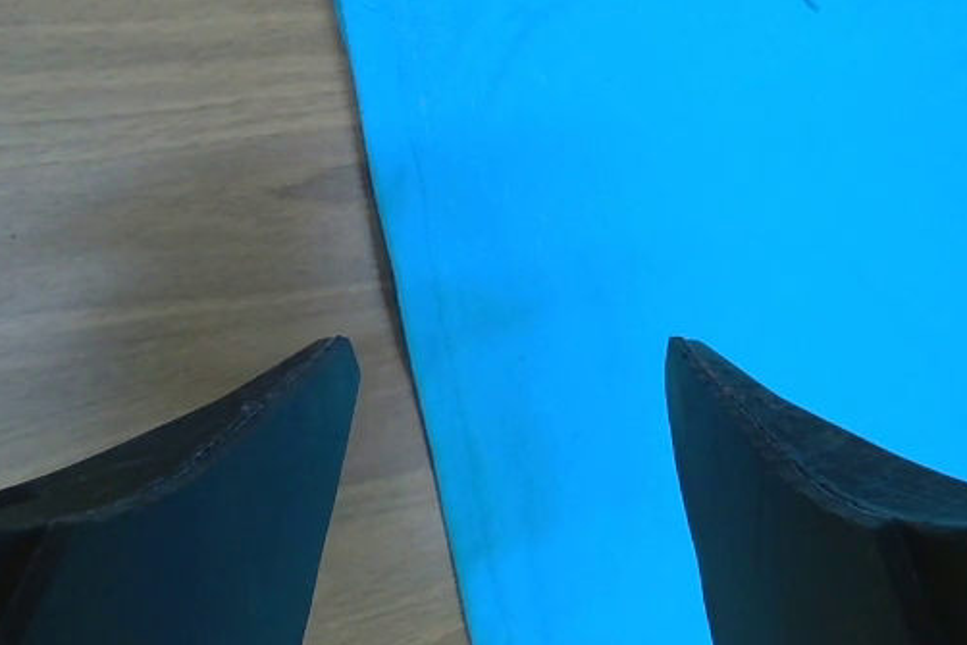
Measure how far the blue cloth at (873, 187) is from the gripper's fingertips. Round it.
22 centimeters, roughly.

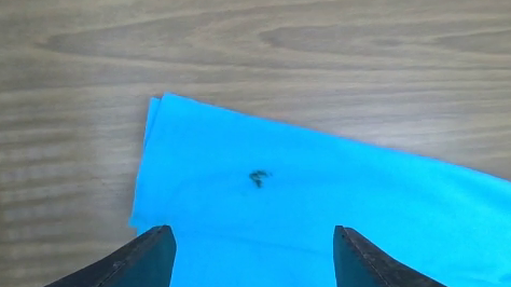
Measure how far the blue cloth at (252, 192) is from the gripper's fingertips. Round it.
10 centimeters, roughly.

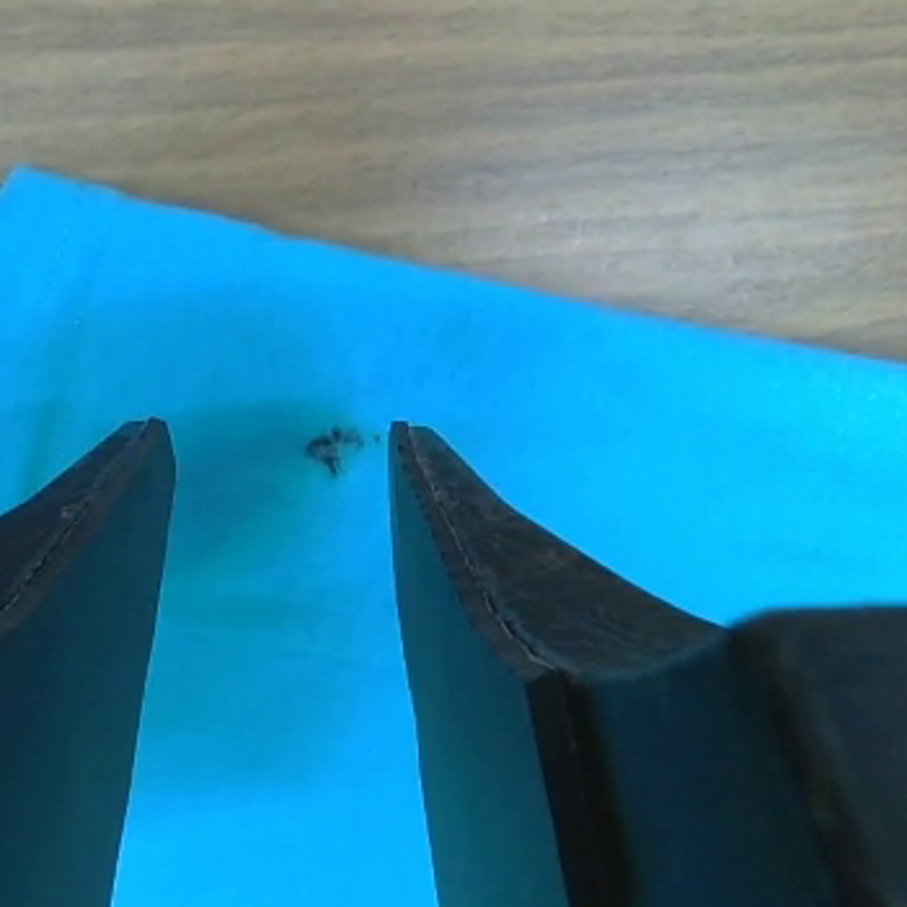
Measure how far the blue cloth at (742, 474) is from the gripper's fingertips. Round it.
9 centimeters, roughly.

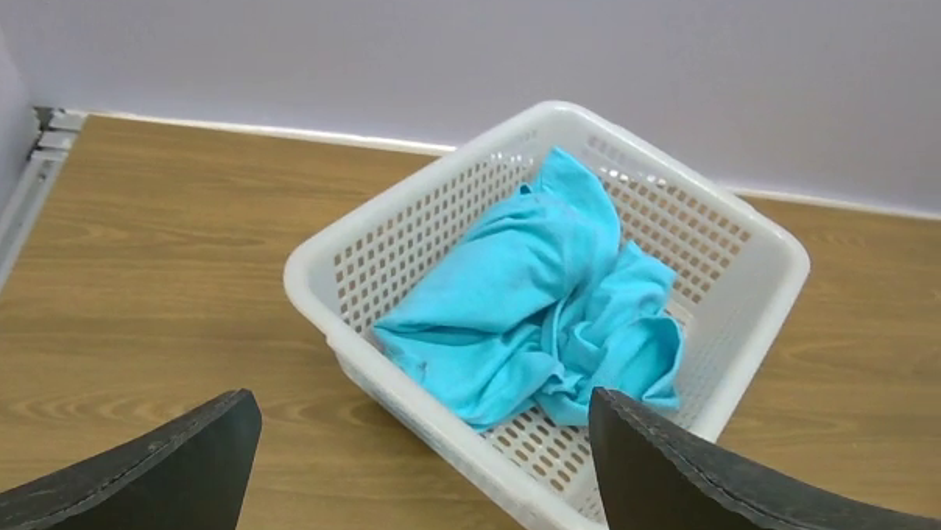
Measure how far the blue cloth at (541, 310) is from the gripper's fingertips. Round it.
35 centimeters, roughly.

